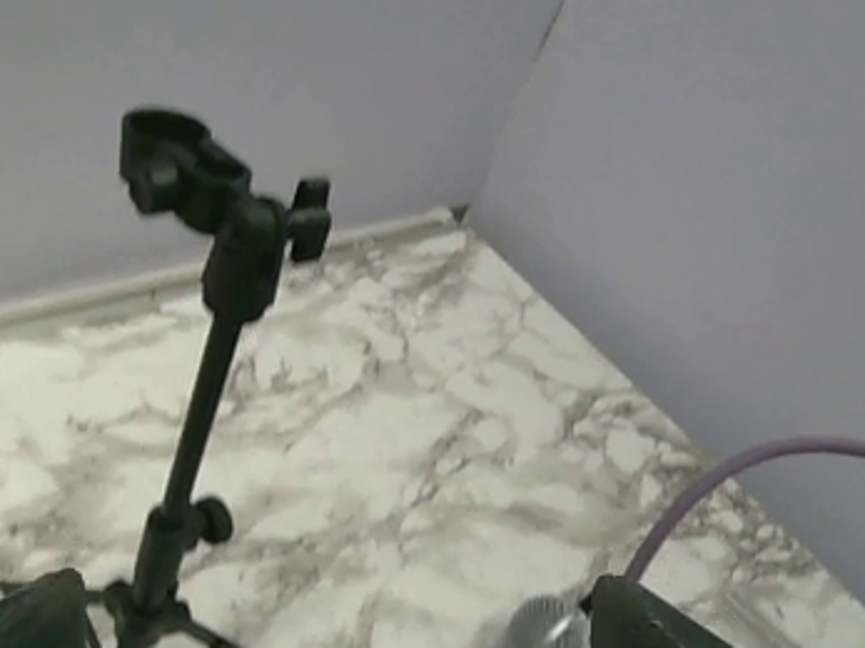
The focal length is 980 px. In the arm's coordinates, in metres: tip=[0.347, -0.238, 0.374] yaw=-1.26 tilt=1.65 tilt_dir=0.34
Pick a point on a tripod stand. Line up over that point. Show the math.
Tripod stand: pixel (178, 173)
Where the gripper would land: below the picture
Offset right in the picture ≈ -0.044 m
Offset up in the picture ≈ 0.187 m
Picture right, in the arm's axes = (cos(yaw), sin(yaw)) = (cos(-1.26), sin(-1.26)) = (0.306, -0.952)
Picture up, in the arm's axes = (-sin(yaw), cos(yaw)) = (0.952, 0.306)
Move = offset right * picture right + offset up * picture up = -0.044 * (0.306, -0.952) + 0.187 * (0.952, 0.306) = (0.165, 0.099) m
Goal = tip + move = (0.347, -0.238) + (0.165, 0.099) = (0.512, -0.139) m
Distance to move = sqrt(0.165^2 + 0.099^2) = 0.192 m
Lined up before the move (within 0.02 m)? 0.192 >= 0.02, so no
